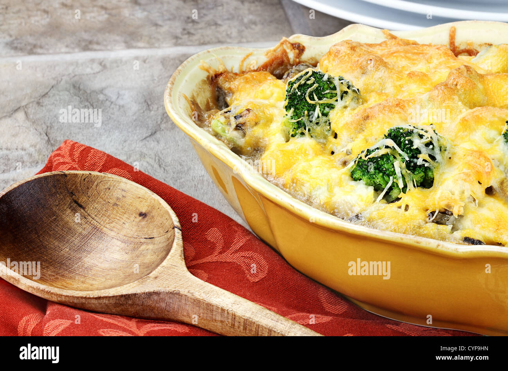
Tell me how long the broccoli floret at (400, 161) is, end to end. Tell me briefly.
0.042 m.
